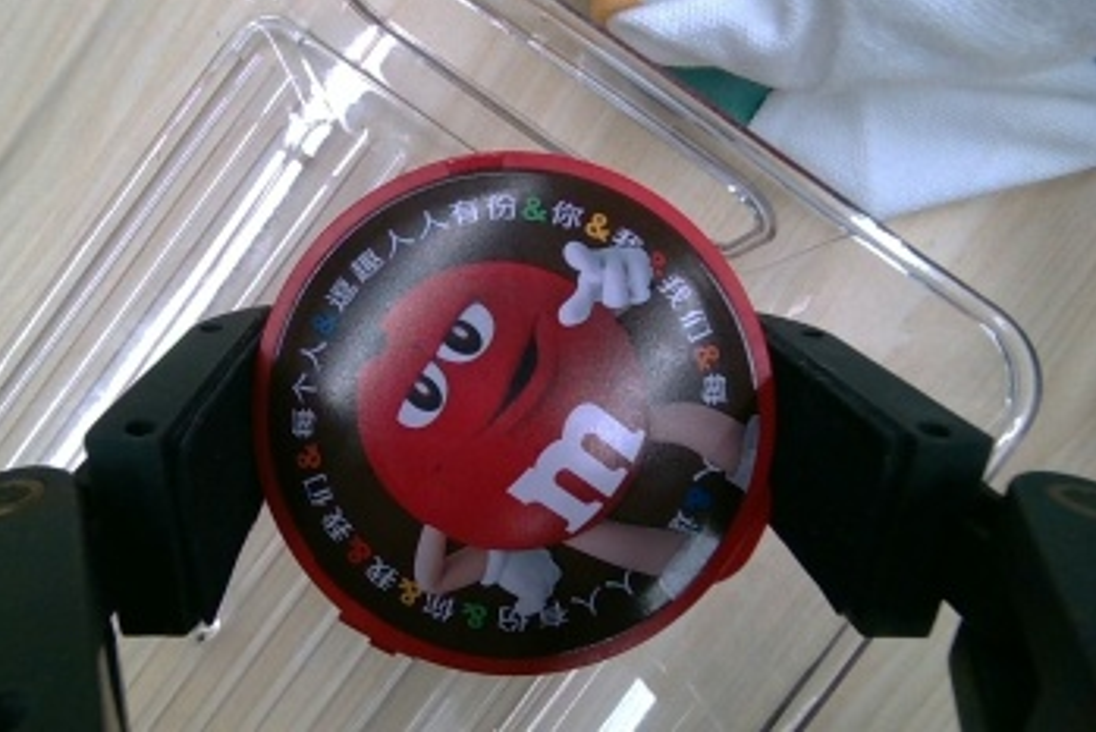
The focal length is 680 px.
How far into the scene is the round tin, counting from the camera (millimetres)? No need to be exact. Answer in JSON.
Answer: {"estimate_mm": 74}
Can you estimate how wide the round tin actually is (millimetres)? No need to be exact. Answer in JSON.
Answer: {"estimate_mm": 57}
